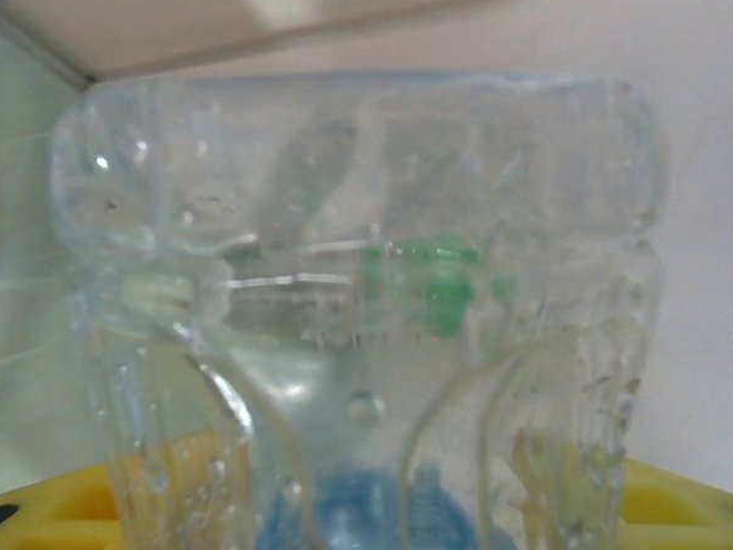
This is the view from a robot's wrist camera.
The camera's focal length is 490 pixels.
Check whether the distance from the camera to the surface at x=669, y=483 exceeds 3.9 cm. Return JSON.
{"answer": true}
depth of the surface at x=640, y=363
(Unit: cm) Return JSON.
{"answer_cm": 31}
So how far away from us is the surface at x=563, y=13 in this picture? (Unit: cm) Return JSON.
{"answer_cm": 44}
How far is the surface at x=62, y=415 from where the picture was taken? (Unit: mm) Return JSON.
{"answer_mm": 511}
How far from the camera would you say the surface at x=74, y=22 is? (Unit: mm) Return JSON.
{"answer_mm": 670}
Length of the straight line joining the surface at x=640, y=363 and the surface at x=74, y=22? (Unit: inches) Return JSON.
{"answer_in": 31}
